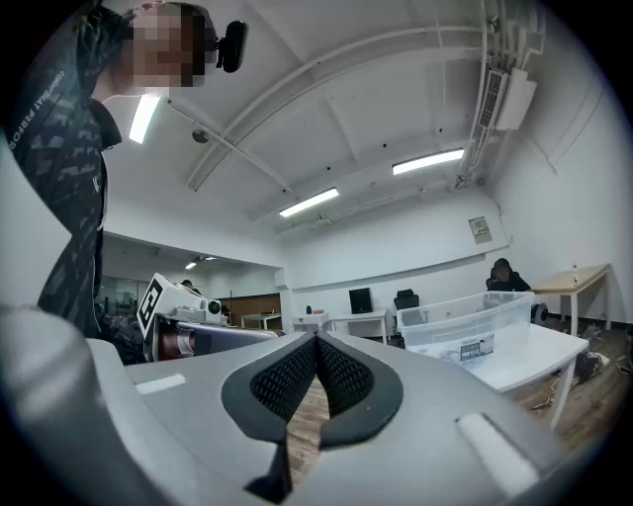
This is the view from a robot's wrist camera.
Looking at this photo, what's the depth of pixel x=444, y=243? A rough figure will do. 253 cm.
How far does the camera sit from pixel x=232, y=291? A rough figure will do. 561 cm.
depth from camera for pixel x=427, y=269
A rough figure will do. 271 cm.
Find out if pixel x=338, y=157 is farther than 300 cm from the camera No.
